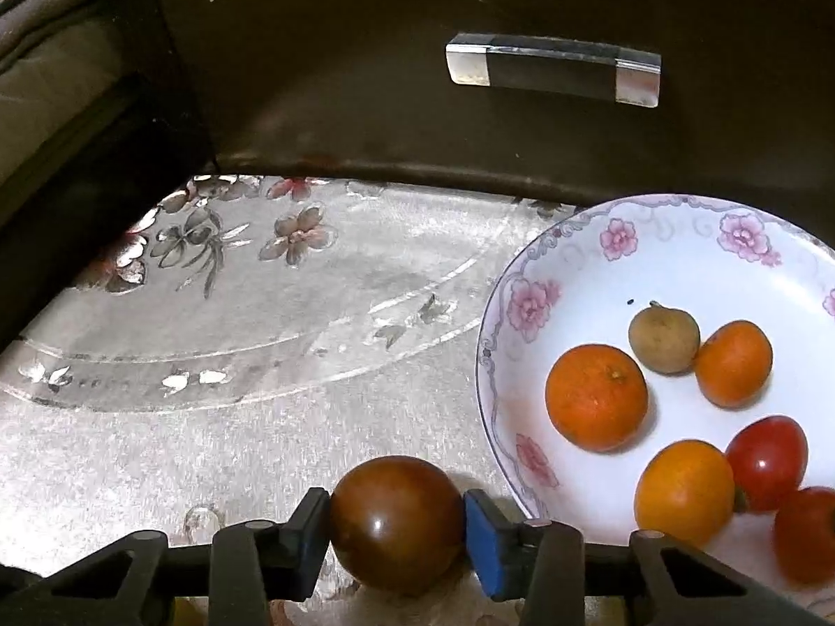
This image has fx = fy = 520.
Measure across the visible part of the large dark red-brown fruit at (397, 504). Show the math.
Actual size ≈ 3.5 cm
Endpoints: (397, 456), (397, 592)
Apparent size = 592 - 456 = 136 px
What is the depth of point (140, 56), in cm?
26.0
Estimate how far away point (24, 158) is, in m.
0.24
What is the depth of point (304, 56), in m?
0.23
